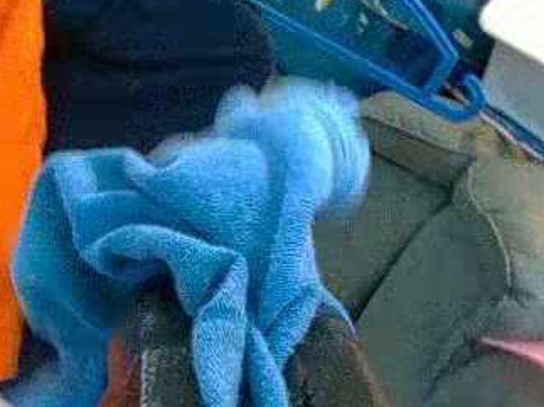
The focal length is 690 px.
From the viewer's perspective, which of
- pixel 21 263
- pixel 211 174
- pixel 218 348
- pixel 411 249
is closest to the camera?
pixel 218 348

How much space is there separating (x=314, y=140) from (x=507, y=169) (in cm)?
78.7

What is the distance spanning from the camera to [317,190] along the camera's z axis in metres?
0.085

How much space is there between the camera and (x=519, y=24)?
1000mm

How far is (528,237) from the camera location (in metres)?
0.772

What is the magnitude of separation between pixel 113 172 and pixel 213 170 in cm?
2.0

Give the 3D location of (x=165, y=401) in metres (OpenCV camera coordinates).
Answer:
(-0.010, 0.019, 0.062)

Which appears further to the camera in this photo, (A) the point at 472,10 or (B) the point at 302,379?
(A) the point at 472,10

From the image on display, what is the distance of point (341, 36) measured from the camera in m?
1.056

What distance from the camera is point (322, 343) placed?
0.251 ft

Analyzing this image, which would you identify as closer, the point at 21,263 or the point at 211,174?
the point at 211,174

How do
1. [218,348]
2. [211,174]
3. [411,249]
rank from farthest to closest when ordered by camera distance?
[411,249] → [211,174] → [218,348]

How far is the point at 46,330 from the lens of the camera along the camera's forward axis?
11.1 centimetres

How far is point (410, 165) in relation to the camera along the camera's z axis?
93.6 centimetres

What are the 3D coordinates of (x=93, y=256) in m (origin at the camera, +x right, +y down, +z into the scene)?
(-0.025, 0.007, 0.094)

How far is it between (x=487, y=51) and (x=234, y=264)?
42.51 inches

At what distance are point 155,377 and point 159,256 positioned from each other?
0.92 inches

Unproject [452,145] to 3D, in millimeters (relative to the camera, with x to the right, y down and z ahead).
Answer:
(220, -70, 885)

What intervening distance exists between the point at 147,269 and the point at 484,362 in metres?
0.753

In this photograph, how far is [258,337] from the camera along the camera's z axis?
73 mm

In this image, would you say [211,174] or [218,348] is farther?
[211,174]

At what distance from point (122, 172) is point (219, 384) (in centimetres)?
4.4

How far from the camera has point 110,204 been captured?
97 mm
